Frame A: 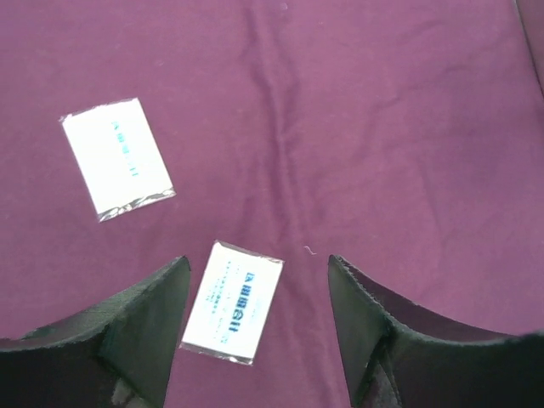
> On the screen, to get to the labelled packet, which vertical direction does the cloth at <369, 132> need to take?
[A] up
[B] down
B
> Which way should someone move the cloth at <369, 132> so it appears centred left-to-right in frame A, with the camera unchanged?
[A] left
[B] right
A
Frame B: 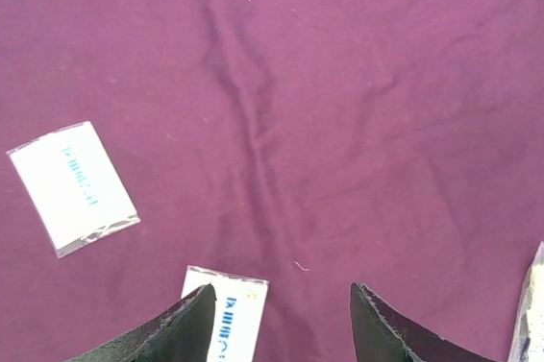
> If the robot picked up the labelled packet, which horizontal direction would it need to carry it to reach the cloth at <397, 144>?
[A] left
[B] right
B
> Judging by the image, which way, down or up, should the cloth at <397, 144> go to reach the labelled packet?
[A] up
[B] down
B
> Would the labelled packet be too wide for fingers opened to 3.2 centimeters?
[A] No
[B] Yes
B
